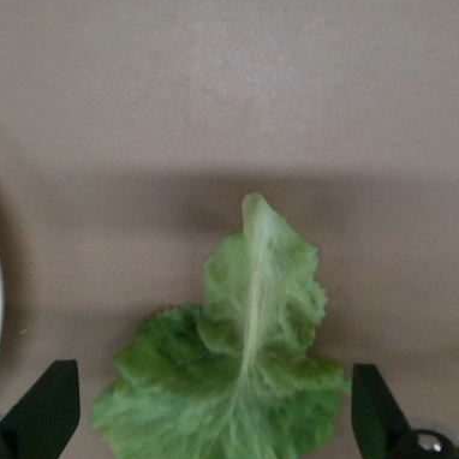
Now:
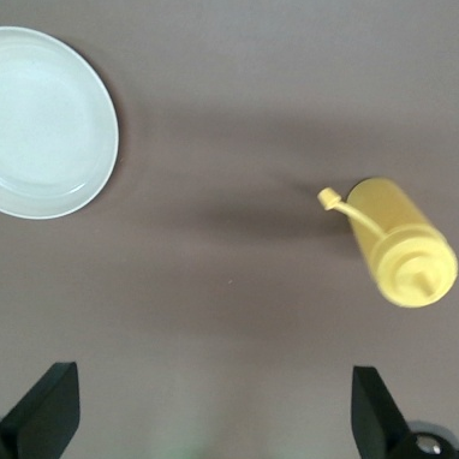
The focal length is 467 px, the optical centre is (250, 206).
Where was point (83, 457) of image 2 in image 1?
out of view
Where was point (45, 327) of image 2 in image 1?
out of view
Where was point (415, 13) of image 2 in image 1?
out of view
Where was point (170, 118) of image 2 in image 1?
[121, 238]
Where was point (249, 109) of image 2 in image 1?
[291, 210]
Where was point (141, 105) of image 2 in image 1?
[58, 214]
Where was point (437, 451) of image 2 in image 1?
on the gripper
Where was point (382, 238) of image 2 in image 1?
out of view
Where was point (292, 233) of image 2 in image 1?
hidden
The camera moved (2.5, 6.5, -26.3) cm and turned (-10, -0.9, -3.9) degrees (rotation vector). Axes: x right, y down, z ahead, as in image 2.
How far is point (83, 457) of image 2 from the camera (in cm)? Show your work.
Same point in image 1: out of view, so can't triangulate
Depth by eye ~ 65.9 cm
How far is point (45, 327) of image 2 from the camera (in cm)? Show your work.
Same point in image 1: out of view, so can't triangulate
Depth by eye ~ 58.8 cm
